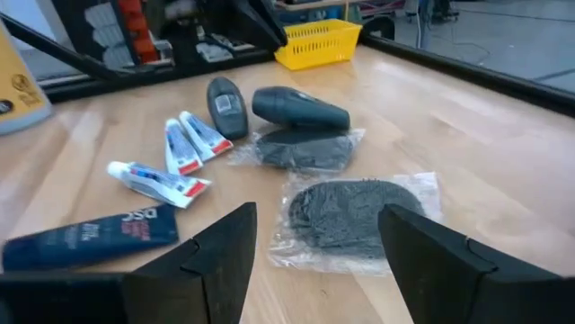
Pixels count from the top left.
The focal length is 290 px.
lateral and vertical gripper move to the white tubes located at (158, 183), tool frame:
12.0 centimetres left / 4.7 centimetres down
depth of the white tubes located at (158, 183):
24.7 centimetres
